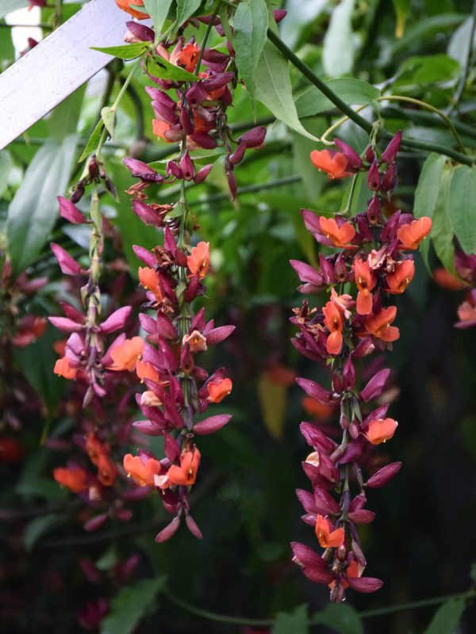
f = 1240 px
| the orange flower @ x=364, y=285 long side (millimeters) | 27 |
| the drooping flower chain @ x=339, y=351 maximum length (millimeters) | 234 |
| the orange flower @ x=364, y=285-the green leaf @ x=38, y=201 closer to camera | orange flower |
